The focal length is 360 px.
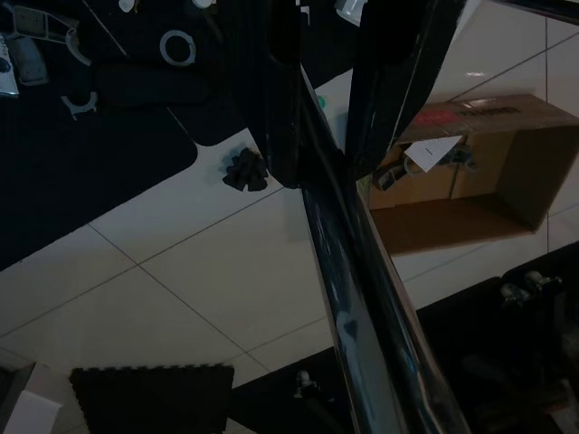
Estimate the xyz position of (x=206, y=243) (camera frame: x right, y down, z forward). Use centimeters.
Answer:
(-19.0, 5.5, 84.8)

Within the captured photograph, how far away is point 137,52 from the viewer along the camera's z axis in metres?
0.58

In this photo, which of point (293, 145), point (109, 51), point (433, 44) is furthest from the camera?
point (109, 51)

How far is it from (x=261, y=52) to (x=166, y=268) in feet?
2.87

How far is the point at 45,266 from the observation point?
811 millimetres

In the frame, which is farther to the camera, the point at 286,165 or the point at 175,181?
the point at 175,181

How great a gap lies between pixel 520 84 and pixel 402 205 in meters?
0.34

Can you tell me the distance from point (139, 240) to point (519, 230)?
83.6 centimetres

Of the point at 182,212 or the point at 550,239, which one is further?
the point at 550,239

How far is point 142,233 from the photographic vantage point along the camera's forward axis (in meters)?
0.80

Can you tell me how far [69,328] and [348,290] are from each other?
1071mm

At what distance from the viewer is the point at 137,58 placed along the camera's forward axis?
0.58 metres

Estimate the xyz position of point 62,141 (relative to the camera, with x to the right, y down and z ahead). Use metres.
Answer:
(-0.399, -0.140, 0.638)

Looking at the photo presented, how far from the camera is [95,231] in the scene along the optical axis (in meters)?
0.78

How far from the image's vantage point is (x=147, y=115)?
637mm

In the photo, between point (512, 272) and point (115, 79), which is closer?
point (115, 79)

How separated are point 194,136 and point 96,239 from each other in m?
0.34

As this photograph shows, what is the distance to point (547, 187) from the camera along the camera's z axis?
0.72 meters

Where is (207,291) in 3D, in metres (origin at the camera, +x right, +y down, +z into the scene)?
(-0.208, 0.186, 0.940)

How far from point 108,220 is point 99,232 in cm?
4.5

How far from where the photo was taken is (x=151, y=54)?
1.905 ft

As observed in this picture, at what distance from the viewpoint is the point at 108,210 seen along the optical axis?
0.75 metres

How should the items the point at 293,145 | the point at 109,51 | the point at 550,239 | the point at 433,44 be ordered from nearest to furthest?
1. the point at 433,44
2. the point at 293,145
3. the point at 109,51
4. the point at 550,239
